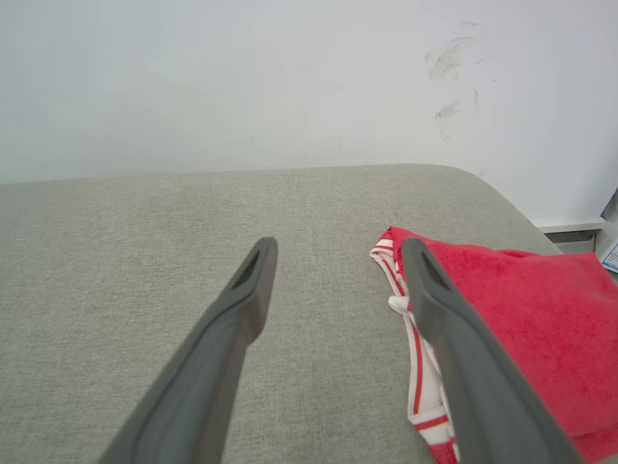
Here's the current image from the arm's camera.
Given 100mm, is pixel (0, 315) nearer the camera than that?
no
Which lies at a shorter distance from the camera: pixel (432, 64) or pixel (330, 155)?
Should be pixel (432, 64).
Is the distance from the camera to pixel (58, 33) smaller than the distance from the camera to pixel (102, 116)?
yes
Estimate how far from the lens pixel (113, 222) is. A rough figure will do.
327mm or so.
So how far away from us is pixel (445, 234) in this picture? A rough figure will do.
Pixel (445, 234) sits about 306mm away.
